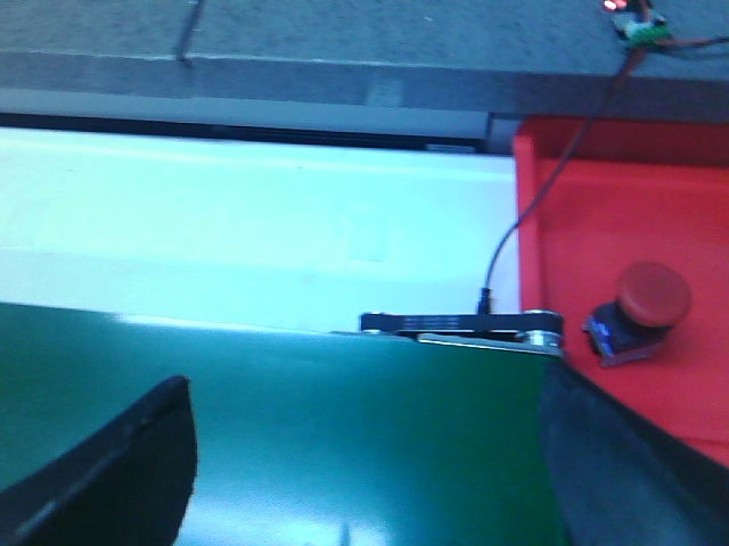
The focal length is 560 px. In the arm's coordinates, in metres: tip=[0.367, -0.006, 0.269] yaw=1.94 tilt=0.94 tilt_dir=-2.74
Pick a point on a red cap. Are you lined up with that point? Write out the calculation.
Red cap: at (654, 295)
Spot straight below the gripper: (397, 536)
Gap right in the picture ≈ 0.147 m
Gap up in the picture ≈ 0.116 m
Picture right, in the arm's axes = (cos(yaw), sin(yaw)) = (cos(1.94), sin(1.94)) = (-0.361, 0.933)
Picture up, in the arm's axes = (-sin(yaw), cos(yaw)) = (-0.933, -0.361)
Move = gap right × picture right + gap up × picture up = 0.147 × (-0.361, 0.933) + 0.116 × (-0.933, -0.361) = (-0.161, 0.095) m
Goal = tip + move = (0.367, -0.006) + (-0.161, 0.095) = (0.206, 0.089) m
Length of the move = √((-0.161)² + 0.095²) = 0.187 m
Lined up (within 0.02 m)? 0.187 ≥ 0.02, so no
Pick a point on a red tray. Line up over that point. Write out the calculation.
Red tray: at (641, 196)
Spot straight below the gripper: (397, 536)
Gap right in the picture ≈ 0.195 m
Gap up in the picture ≈ 0.236 m
Picture right, in the arm's axes = (cos(yaw), sin(yaw)) = (cos(1.94), sin(1.94)) = (-0.361, 0.933)
Picture up, in the arm's axes = (-sin(yaw), cos(yaw)) = (-0.933, -0.361)
Move = gap right × picture right + gap up × picture up = 0.195 × (-0.361, 0.933) + 0.236 × (-0.933, -0.361) = (-0.291, 0.097) m
Goal = tip + move = (0.367, -0.006) + (-0.291, 0.097) = (0.076, 0.091) m
Length of the move = √((-0.291)² + 0.097²) = 0.307 m
Already lined up (within 0.02 m)? 0.307 ≥ 0.02, so no
